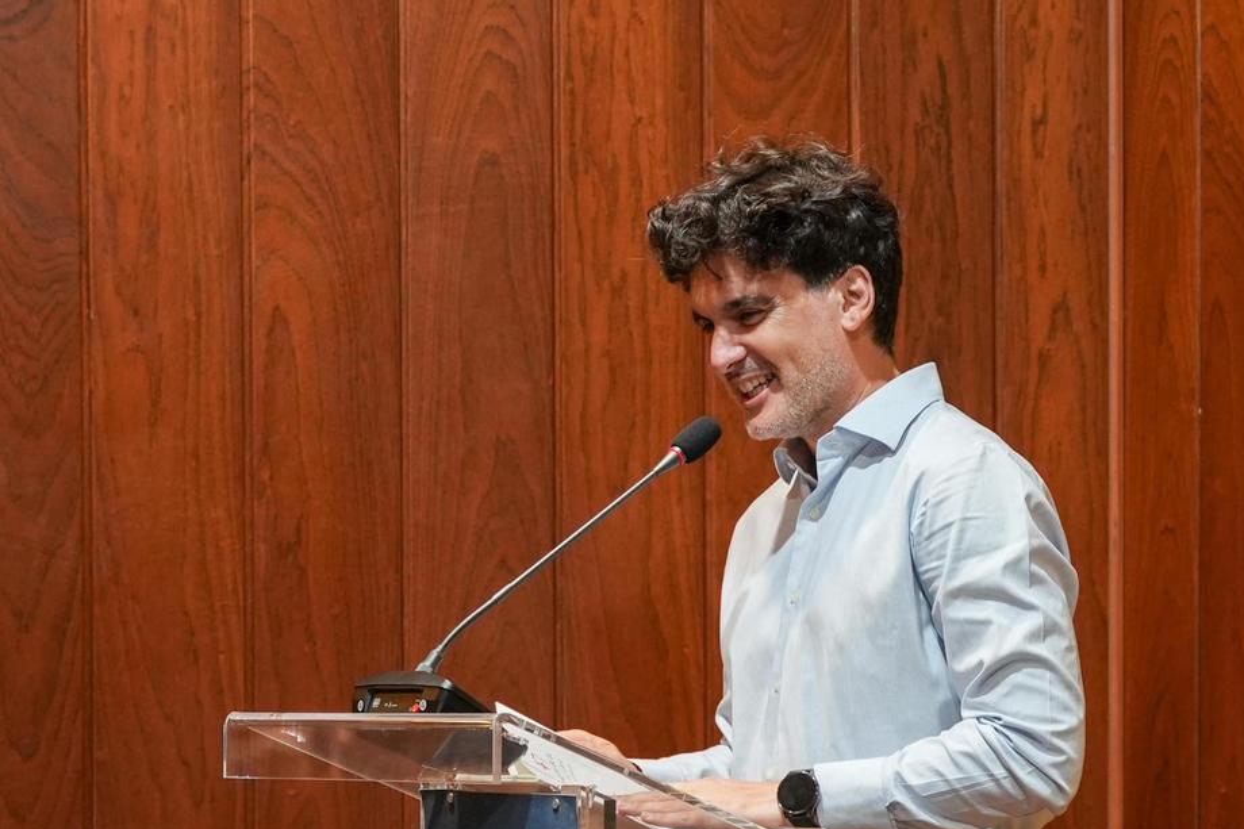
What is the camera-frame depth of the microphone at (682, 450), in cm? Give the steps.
Opposite edges: (357, 713), (722, 426)
Physical span parallel to the image plane ≈ 41.1 cm
Apparent span = √((722 − 357)² + (713 − 426)²) = 464 px
Focal length ≈ 5520 px
Depth = focal length × physical span ÷ apparent span = 5520 × 41.1 ÷ 464 = 488.9 cm
